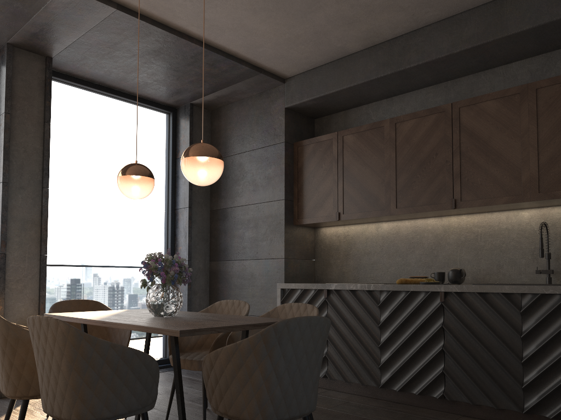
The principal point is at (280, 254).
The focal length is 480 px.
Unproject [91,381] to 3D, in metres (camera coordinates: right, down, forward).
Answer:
(-0.78, 0.53, 2.00)

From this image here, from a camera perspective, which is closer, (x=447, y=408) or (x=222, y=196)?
(x=447, y=408)

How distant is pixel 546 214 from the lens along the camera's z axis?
12.2 feet

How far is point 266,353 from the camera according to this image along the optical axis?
196cm

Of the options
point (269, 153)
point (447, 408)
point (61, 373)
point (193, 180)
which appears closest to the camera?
point (61, 373)

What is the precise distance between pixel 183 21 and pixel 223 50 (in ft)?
1.82

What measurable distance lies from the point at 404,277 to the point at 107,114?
3.48 m

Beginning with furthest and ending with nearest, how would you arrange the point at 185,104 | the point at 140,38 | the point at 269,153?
the point at 185,104 → the point at 269,153 → the point at 140,38

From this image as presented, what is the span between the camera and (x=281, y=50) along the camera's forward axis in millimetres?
4362

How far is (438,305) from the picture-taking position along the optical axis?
3664mm

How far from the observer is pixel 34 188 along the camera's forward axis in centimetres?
428

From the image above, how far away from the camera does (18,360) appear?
7.87ft

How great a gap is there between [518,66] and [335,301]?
2446 mm

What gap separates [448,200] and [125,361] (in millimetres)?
2855

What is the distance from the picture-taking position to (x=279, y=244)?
16.2 ft

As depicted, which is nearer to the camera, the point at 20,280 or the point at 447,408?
the point at 447,408

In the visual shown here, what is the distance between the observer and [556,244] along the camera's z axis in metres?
3.66

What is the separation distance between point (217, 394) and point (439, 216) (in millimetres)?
2901

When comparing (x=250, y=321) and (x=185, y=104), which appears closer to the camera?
(x=250, y=321)

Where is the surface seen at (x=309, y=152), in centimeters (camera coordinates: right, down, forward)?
(30, -103, 490)

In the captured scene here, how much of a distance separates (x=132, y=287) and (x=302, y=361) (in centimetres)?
361

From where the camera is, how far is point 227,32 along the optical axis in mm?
4045

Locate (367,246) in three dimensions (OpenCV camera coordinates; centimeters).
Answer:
(86, -7, 479)
